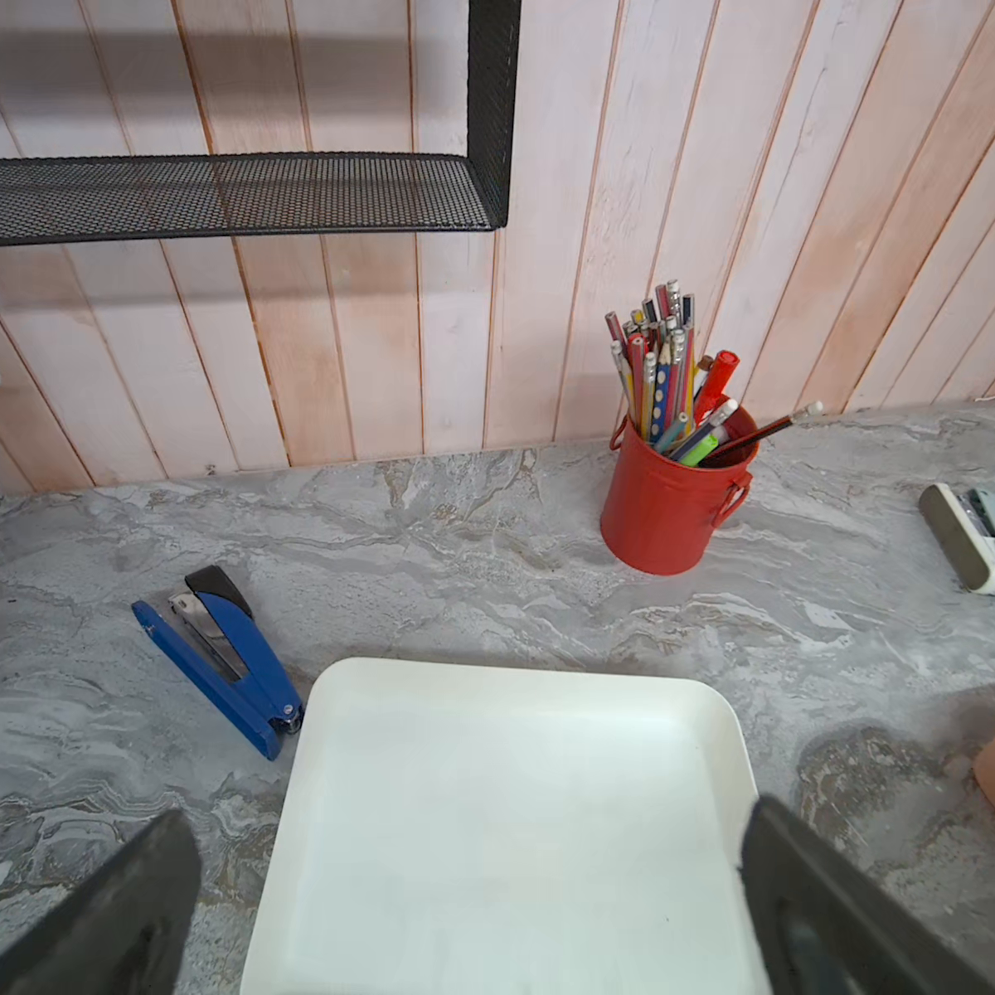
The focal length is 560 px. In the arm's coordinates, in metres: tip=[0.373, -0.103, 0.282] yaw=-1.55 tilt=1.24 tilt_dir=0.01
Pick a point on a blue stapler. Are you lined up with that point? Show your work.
Blue stapler: pixel (221, 662)
Where the gripper would land if lowered straight down: below the image
Gap right in the image ≈ -0.164 m
Gap up in the image ≈ 0.164 m
Image right, in the arm's axes = (cos(yaw), sin(yaw)) = (cos(-1.55), sin(-1.55)) = (0.021, -1.000)
Image up, in the arm's axes = (-sin(yaw), cos(yaw)) = (1.000, 0.021)
Move = gap right * image right + gap up * image up = -0.164 * (0.021, -1.000) + 0.164 * (1.000, 0.021) = (0.161, 0.167) m
Target = tip + move = (0.373, -0.103) + (0.161, 0.167) = (0.534, 0.064) m
Distance to move = sqrt(0.161^2 + 0.167^2) = 0.232 m
Lined up (within 0.02 m)? 0.232 >= 0.02, so no
